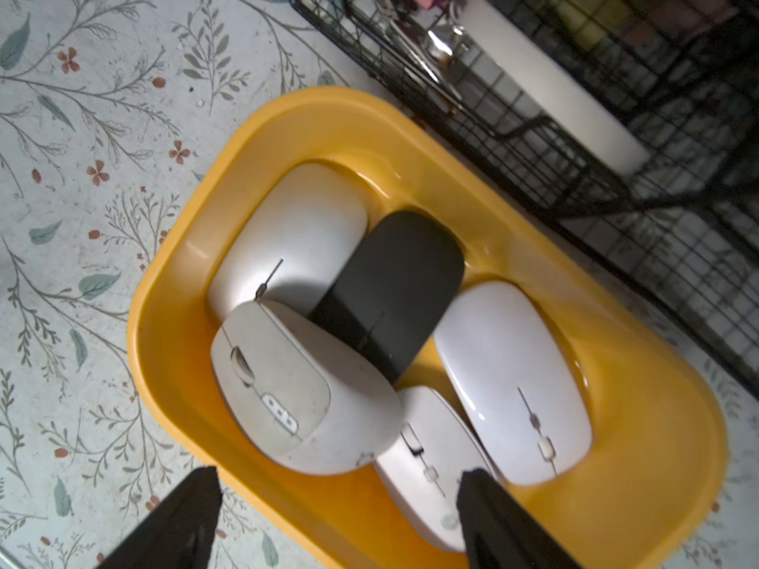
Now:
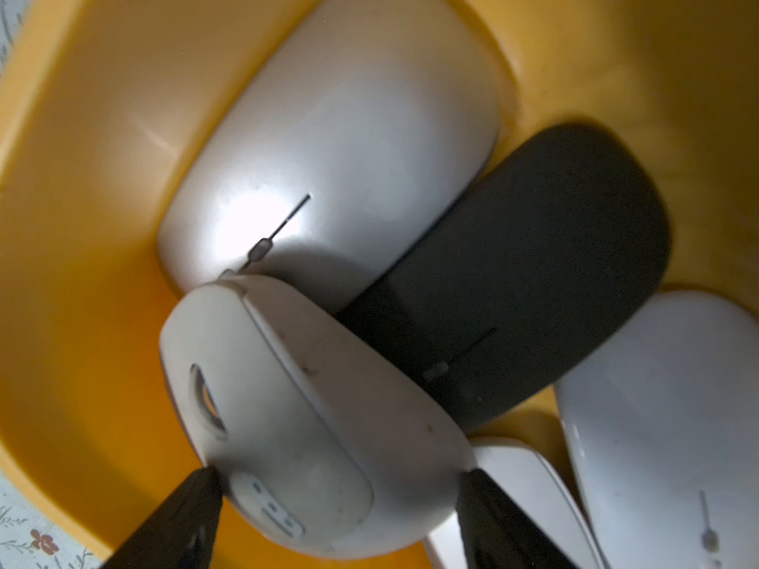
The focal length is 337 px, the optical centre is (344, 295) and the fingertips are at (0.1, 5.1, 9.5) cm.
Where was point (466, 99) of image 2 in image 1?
[347, 204]
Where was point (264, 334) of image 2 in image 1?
[271, 317]
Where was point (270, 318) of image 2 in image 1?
[273, 310]
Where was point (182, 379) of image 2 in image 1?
[227, 360]
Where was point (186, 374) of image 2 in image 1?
[230, 356]
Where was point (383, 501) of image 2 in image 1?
[336, 393]
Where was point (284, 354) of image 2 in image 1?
[281, 324]
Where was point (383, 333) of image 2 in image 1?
[332, 324]
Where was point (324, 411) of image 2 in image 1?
[301, 348]
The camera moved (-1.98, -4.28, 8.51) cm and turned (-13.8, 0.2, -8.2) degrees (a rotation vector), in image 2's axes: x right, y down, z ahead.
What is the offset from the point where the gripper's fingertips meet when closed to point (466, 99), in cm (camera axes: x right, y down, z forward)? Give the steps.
In image 1: (347, 204)
Lens distortion: small
Without the rotation = (347, 204) rotated by (13.8, -0.2, 8.2) degrees = (367, 111)
Parallax in x = 367 − 466 = -99 px
Pixels from centre = 367 − 344 = 23 px
Depth = (focal length × move right − pixels from centre × move ahead) ÷ parallax = (337 × (-1.98) − 23 × 8.51) ÷ (-99) = (-667.26 − 195.73) ÷ (-99) = -862.99 ÷ (-99) = 8.7 cm
Right of the camera ≈ 3.2 cm
Down from the camera ≈ -4.7 cm
From the fingertips = (right, down, depth) − fingertips = (3.2, -4.7, 8.7) − (0.1, 5.1, 9.5) = (3.1, -9.8, -0.8) cm
If I closed now, would that point be between the fingertips? no
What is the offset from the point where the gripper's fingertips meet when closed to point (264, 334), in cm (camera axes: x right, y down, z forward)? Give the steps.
In image 1: (271, 317)
Lens distortion: small
Without the rotation = (271, 317) rotated by (13.8, -0.2, 8.2) degrees = (272, 224)
Parallax in y = 224 − 334 = -110 px
Pixels from centre = 224 − 295 = -71 px
Depth = (focal length × move down − pixels from centre × move ahead) ÷ parallax = (337 × (-4.28) − (-71) × 8.51) ÷ (-110) = (-1442.36 − (-604.21)) ÷ (-110) = -838.15 ÷ (-110) = 7.6 cm
Right of the camera = (x − centre x) × depth ÷ focal length = (264 − 344) × 7.6 ÷ 337 = -1.8 cm
Down from the camera = (y − centre y) × depth ÷ focal length = (334 − 295) × 7.6 ÷ 337 = 0.9 cm
From the fingertips = (right, down, depth) − fingertips = (-1.8, 0.9, 7.6) − (0.1, 5.1, 9.5) = (-1.9, -4.2, -1.9) cm
If I closed now, would that point be between the fingertips? no
